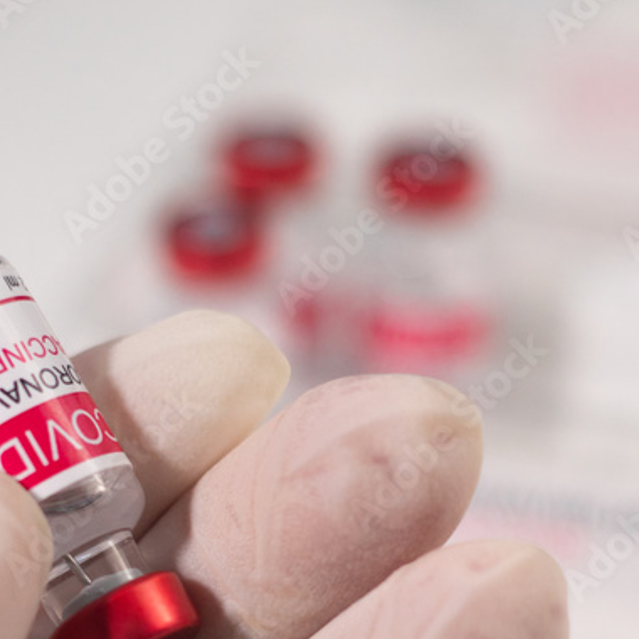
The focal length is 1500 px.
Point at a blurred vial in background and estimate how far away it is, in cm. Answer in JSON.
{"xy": [286, 224], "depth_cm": 20.9}
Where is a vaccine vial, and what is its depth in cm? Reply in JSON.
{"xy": [42, 443], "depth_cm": 12.0}
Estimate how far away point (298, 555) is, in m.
0.13
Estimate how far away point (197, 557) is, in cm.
13.3
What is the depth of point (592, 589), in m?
0.18
